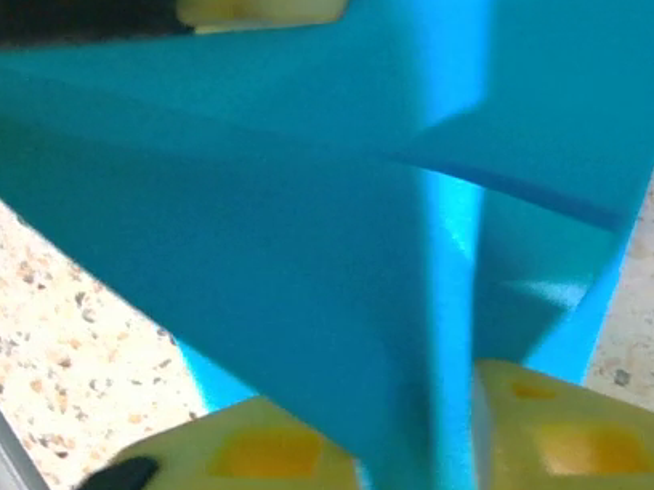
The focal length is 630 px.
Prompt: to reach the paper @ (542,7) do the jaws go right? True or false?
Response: True

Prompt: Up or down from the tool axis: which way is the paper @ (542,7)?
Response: Up

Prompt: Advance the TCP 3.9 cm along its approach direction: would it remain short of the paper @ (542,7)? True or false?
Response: False

